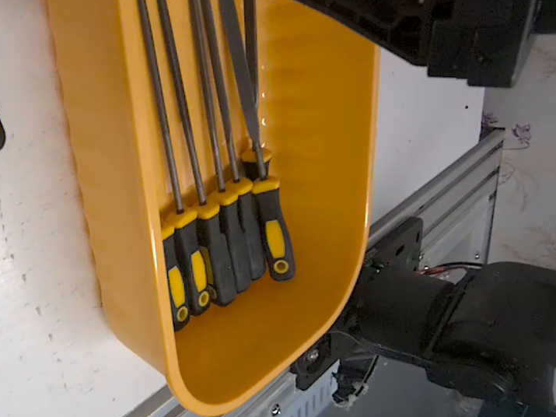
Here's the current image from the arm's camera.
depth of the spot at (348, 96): 0.310 m
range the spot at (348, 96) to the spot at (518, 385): 0.222 m
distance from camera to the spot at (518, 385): 0.401 m
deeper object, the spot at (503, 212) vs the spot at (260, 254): The spot at (503, 212)
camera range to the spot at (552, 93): 0.694 m
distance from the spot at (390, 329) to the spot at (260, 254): 0.168 m
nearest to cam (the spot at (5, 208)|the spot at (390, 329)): The spot at (5, 208)
